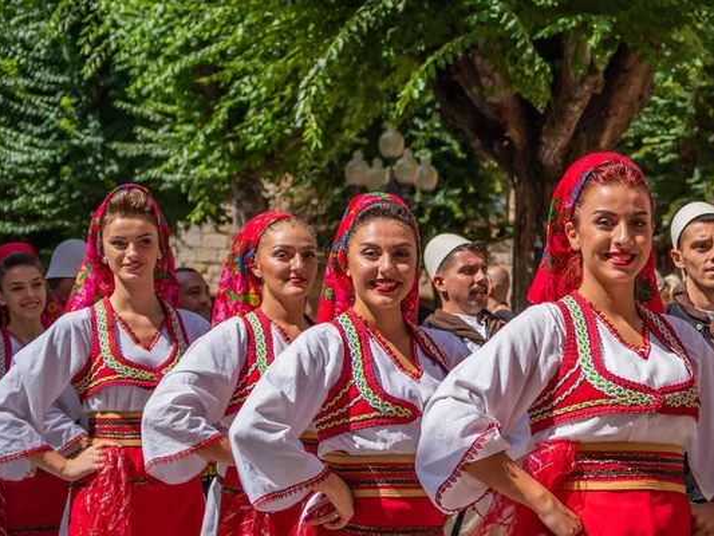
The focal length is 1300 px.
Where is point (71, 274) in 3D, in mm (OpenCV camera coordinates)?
(-1679, 35, 7673)

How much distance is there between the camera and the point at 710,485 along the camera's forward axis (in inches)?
136

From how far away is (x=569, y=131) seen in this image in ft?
31.2

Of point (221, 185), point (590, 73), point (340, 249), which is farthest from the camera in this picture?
point (221, 185)

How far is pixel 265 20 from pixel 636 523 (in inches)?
277

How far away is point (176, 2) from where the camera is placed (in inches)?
427

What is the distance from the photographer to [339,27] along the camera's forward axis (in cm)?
887

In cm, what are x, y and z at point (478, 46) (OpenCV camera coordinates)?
(82, -149, 877)

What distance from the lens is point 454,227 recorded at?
700 inches

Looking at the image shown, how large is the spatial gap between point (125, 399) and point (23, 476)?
514 millimetres

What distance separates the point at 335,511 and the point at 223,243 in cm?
1809

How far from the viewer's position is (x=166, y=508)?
15.7 ft

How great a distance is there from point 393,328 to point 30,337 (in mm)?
2633

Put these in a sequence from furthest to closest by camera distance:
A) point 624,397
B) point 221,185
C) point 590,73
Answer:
point 221,185, point 590,73, point 624,397

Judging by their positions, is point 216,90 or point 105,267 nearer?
point 105,267

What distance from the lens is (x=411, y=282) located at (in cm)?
400

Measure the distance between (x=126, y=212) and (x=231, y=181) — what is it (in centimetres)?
778

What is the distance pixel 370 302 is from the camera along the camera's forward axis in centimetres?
392

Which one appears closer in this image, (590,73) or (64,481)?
(64,481)

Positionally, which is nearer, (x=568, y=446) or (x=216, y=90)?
(x=568, y=446)

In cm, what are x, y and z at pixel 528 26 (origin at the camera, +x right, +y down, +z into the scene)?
(108, -153, 824)

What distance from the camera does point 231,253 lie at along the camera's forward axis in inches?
200

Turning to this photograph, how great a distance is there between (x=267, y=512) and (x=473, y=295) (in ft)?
7.94
